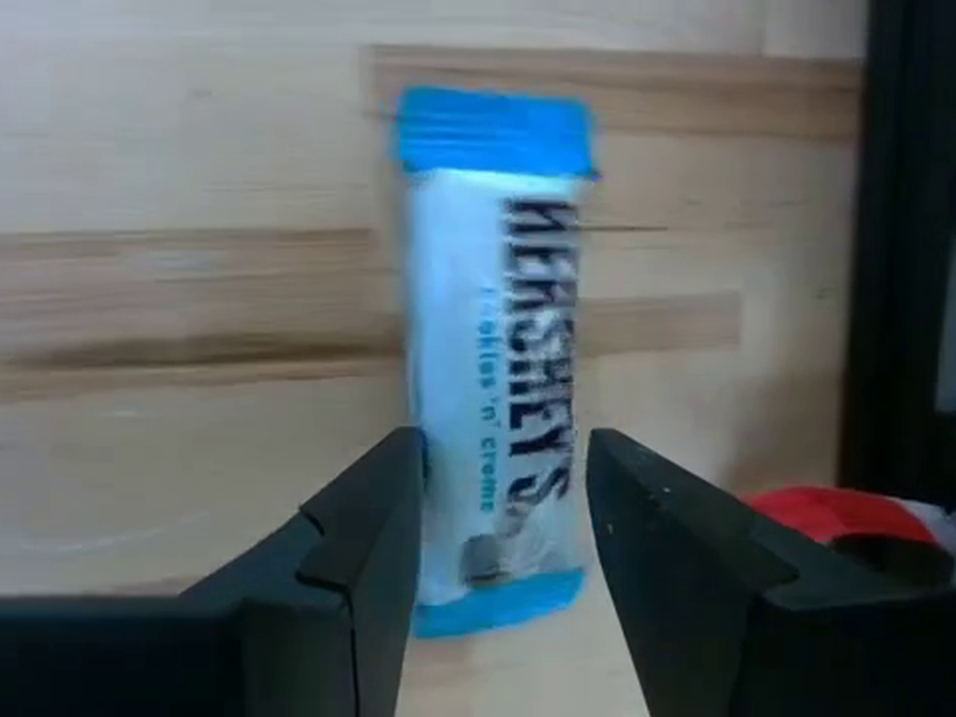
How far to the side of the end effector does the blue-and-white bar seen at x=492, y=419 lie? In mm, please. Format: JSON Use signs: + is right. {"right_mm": -5}
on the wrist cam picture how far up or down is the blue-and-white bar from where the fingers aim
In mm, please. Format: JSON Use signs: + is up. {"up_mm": 9}
